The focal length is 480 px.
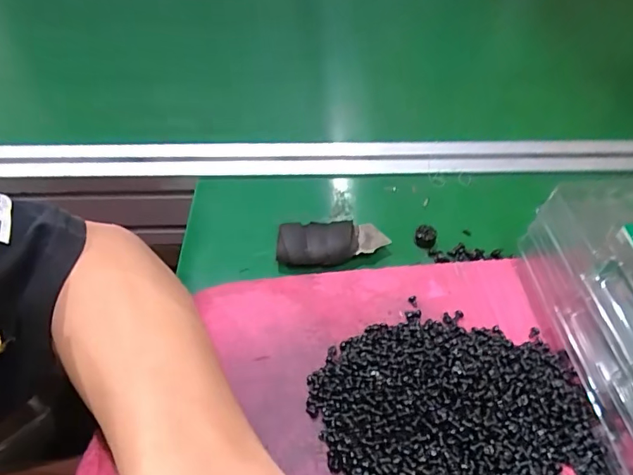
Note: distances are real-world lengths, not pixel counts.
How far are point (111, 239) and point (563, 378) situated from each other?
0.880ft

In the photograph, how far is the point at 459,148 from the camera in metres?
0.401

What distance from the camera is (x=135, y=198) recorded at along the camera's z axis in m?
0.403

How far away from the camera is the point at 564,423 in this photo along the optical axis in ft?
0.762

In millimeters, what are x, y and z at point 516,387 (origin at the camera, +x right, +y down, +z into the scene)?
(99, 74, 236)

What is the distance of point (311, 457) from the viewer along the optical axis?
0.756 feet

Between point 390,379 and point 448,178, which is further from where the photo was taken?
point 448,178

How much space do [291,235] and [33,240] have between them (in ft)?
0.473

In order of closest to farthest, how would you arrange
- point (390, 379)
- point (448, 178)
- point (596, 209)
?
point (390, 379), point (596, 209), point (448, 178)

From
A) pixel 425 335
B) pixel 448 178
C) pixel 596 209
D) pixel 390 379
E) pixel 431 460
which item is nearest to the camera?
pixel 431 460

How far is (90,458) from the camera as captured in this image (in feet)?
0.775

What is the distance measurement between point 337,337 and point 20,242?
0.580 feet

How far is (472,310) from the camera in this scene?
28.1 centimetres

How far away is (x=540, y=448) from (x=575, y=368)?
55 mm

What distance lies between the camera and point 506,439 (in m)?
0.224

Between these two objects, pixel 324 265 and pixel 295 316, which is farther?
pixel 324 265

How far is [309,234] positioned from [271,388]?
4.09 inches

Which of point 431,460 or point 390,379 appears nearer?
point 431,460

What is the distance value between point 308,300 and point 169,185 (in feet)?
0.559

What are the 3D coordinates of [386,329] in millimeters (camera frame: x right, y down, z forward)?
(40, 52, 272)

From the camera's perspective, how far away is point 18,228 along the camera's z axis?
26.0 cm

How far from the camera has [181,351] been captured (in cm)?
20.3

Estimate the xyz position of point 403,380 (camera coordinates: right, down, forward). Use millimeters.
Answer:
(43, 70, 236)
